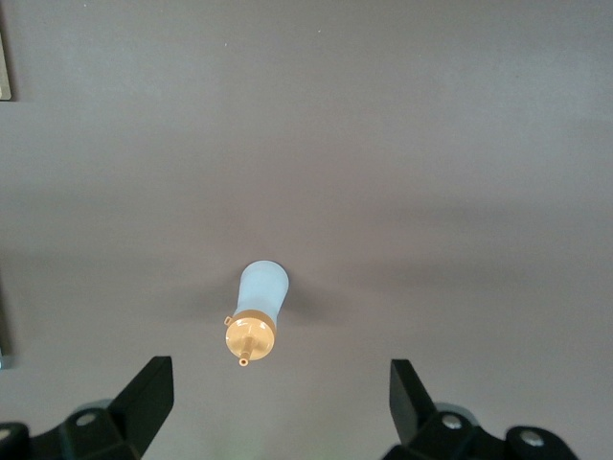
> How far away from the viewer does the spot at pixel (x=372, y=220) sit? Answer in a sentence.
The distance between the lens and the spot at pixel (x=372, y=220) is 20.7 in.
> How far into the scene is the bottle near (x=259, y=310), counting from the camera? Tell me briefly.
The camera depth at the bottle near (x=259, y=310) is 16.3 in.
> is the spot at pixel (x=162, y=279) nearer to camera compared to the spot at pixel (x=405, y=80)
Yes or no?
no
> Which is further into the scene, the spot at pixel (x=93, y=50) or the spot at pixel (x=499, y=258)? Answer in a sentence.
Of the spot at pixel (x=93, y=50) and the spot at pixel (x=499, y=258), the more remote from the camera is the spot at pixel (x=499, y=258).
> Range to the spot at pixel (x=516, y=367)? Answer in a sentence.
The range from the camera to the spot at pixel (x=516, y=367) is 23.4 in.
> At what distance from the camera does the spot at pixel (x=287, y=282) appear? Answer in a sentence.
From where the picture was taken, the spot at pixel (x=287, y=282) is about 21.5 in away.
> Not the pixel distance, the real one: how far is the bottle near (x=259, y=310) from the spot at pixel (x=162, y=279)? Answer in a sentence.
The 3D distance between the bottle near (x=259, y=310) and the spot at pixel (x=162, y=279) comes to 8.3 in.
